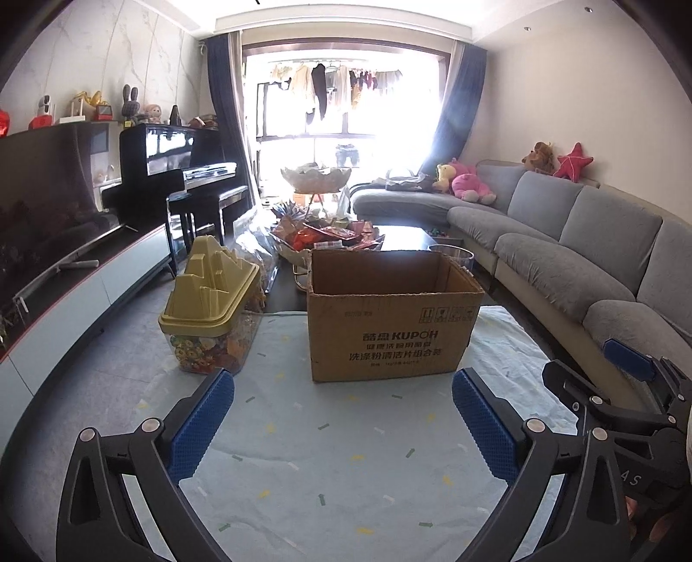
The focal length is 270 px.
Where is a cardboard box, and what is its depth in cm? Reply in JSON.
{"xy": [391, 329], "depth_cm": 32.6}
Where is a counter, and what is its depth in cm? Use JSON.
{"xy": [346, 470], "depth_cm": 25.1}
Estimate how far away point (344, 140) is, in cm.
374.6
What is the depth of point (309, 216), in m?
0.740
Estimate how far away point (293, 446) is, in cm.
27.7
